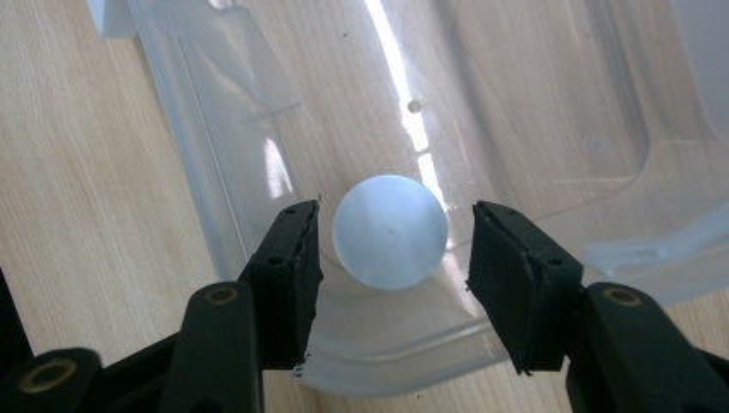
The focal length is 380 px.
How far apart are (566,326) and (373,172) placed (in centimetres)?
12.5

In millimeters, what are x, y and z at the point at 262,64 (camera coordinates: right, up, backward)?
(-50, 69, -183)

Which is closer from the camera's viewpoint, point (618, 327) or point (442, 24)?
point (618, 327)

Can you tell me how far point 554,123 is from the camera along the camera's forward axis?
186 mm

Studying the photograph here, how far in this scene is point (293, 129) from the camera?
0.18 meters

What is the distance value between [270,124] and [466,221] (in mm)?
108

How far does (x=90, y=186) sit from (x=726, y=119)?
1.051 feet

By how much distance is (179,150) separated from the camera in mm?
184

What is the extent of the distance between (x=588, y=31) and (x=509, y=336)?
17.6 centimetres

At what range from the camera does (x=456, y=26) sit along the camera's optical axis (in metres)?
0.18

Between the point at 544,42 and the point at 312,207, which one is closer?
the point at 312,207

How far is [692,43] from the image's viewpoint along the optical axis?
0.613 ft

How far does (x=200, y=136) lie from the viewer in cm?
18.4

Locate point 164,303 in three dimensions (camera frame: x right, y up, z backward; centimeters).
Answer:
(-10.0, -4.9, -18.6)

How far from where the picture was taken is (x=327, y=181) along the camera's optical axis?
18.5 centimetres

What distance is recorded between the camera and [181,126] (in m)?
0.18

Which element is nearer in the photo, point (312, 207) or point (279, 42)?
point (312, 207)
